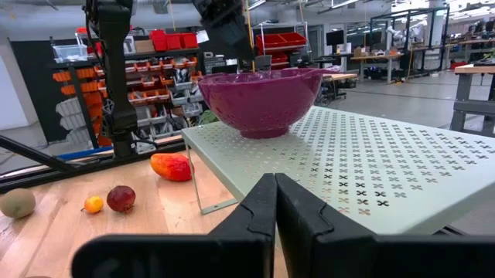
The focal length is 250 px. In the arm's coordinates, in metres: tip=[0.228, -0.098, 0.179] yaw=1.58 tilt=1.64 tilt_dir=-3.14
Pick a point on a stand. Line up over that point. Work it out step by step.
Stand: pixel (371, 154)
Spot straight below the gripper: (280, 260)
Gap right in the image ≈ 0.095 m
Gap up in the image ≈ 0.111 m
Image right, in the arm's axes = (cos(yaw), sin(yaw)) = (cos(1.58), sin(1.58)) = (-0.009, 1.000)
Image up, in the arm's axes = (-sin(yaw), cos(yaw)) = (-1.000, -0.009)
Move = gap right × image right + gap up × image up = 0.095 × (-0.009, 1.000) + 0.111 × (-1.000, -0.009) = (-0.112, 0.094) m
New position = tip + move = (0.228, -0.098) + (-0.112, 0.094) = (0.116, -0.004) m
Distance to move = √((-0.112)² + 0.094²) = 0.146 m
Lined up to begin with (within 0.02 m)? 0.146 ≥ 0.02, so no
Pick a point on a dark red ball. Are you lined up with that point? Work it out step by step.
Dark red ball: pixel (121, 198)
Spot straight below the gripper: (280, 260)
Gap right in the image ≈ -0.262 m
Gap up in the image ≈ 0.303 m
Image right, in the arm's axes = (cos(yaw), sin(yaw)) = (cos(1.58), sin(1.58)) = (-0.009, 1.000)
Image up, in the arm's axes = (-sin(yaw), cos(yaw)) = (-1.000, -0.009)
Move = gap right × image right + gap up × image up = -0.262 × (-0.009, 1.000) + 0.303 × (-1.000, -0.009) = (-0.301, -0.265) m
New position = tip + move = (0.228, -0.098) + (-0.301, -0.265) = (-0.073, -0.363) m
Distance to move = √((-0.301)² + (-0.265)²) = 0.401 m
Lined up (within 0.02 m)? 0.401 ≥ 0.02, so no
